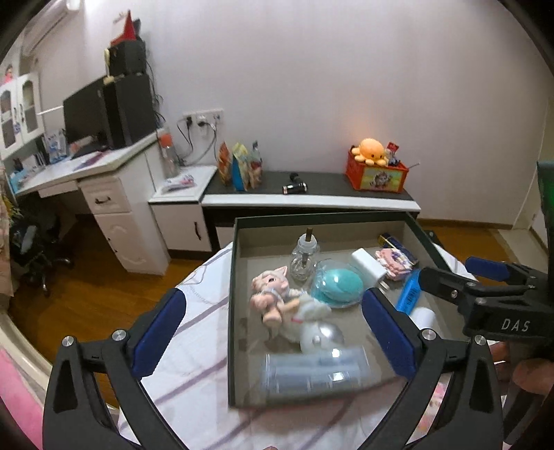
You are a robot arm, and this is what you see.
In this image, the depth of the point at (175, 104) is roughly 1.004 metres.
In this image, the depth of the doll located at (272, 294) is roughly 0.206 metres.
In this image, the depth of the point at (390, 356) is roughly 0.068 metres.
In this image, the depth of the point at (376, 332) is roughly 0.085 metres.
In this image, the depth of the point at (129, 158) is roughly 0.804 metres.
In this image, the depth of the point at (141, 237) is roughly 0.947 metres.
